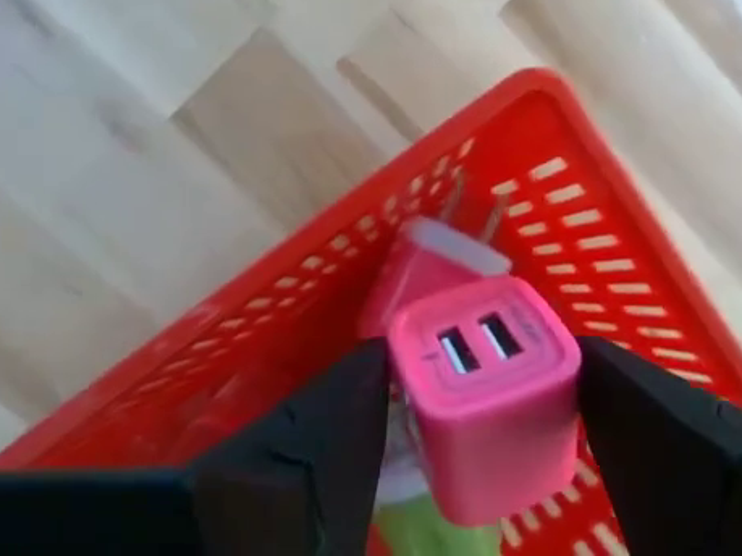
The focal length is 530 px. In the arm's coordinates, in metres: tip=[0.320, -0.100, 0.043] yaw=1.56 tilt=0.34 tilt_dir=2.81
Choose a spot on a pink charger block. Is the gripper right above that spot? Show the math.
Pink charger block: pixel (484, 345)
Going straight down, the gripper lands at: (494, 354)
Error right in the picture ≈ -0.004 m
Error up in the picture ≈ 0.004 m
Picture right, in the arm's axes = (cos(yaw), sin(yaw)) = (cos(1.56), sin(1.56)) = (0.011, 1.000)
Picture up, in the arm's axes = (-sin(yaw), cos(yaw)) = (-1.000, 0.011)
Move = error right * picture right + error up * picture up = -0.004 * (0.011, 1.000) + 0.004 * (-1.000, 0.011) = (-0.004, -0.004) m
Goal = tip + move = (0.320, -0.100) + (-0.004, -0.004) = (0.316, -0.104) m
Distance to move = sqrt((-0.004)^2 + (-0.004)^2) = 0.006 m
Lined up (within 0.02 m)? 0.006 < 0.02, so yes
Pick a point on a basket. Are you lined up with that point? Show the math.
Basket: pixel (264, 335)
Going straight down, the gripper lands at: (494, 354)
Error right in the picture ≈ -0.057 m
Error up in the picture ≈ -0.003 m
Picture right, in the arm's axes = (cos(yaw), sin(yaw)) = (cos(1.56), sin(1.56)) = (0.011, 1.000)
Picture up, in the arm's axes = (-sin(yaw), cos(yaw)) = (-1.000, 0.011)
Move = error right * picture right + error up * picture up = -0.057 * (0.011, 1.000) + (-0.003) * (-1.000, 0.011) = (0.002, -0.057) m
Goal = tip + move = (0.320, -0.100) + (0.002, -0.057) = (0.322, -0.157) m
Distance to move = sqrt(0.002^2 + (-0.057)^2) = 0.057 m
Lined up (within 0.02 m)? 0.057 >= 0.02, so no
